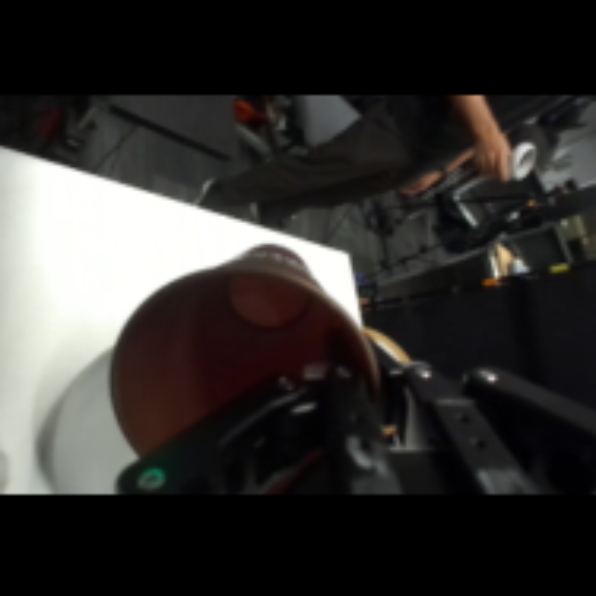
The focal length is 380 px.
Is it the point at (416, 477) or the point at (331, 163) that's farther from the camera? The point at (331, 163).
Is it the point at (388, 410) or the point at (565, 432) that's farther from the camera? The point at (388, 410).
Is it the point at (299, 204) or the point at (248, 473) that's farther from the camera? The point at (299, 204).
Could you check if the point at (394, 248) is closer to the camera than 100 centimetres? Write 1 for yes and 0 for no. 0
Could you tell me how far apart the point at (331, 163) and the point at (248, 473) really are (cm)? Approx. 111.1 centimetres.
What is the Euclidean distance between the point at (416, 477) and the point at (388, 410) (cm)? Approx. 4.5 centimetres.
